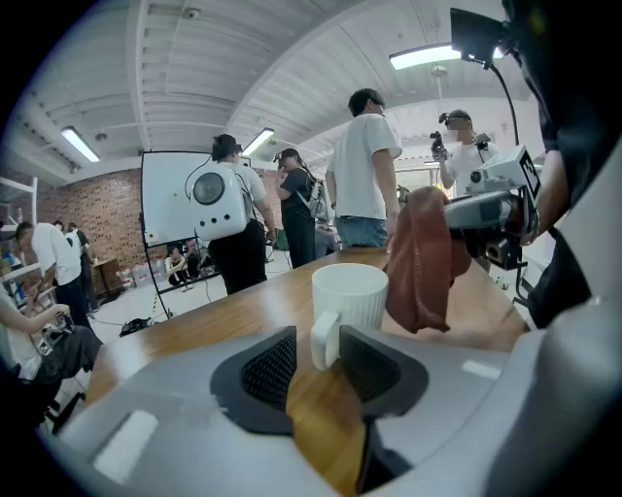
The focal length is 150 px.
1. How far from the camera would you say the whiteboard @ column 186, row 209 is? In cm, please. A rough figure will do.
Around 106cm
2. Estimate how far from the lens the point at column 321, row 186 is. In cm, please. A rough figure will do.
Around 138cm
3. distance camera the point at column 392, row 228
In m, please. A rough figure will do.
Around 0.58m
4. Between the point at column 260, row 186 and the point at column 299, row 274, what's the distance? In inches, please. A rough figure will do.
Around 32in
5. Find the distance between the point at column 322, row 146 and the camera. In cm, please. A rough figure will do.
Around 303cm
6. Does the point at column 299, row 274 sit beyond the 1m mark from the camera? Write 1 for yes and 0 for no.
0
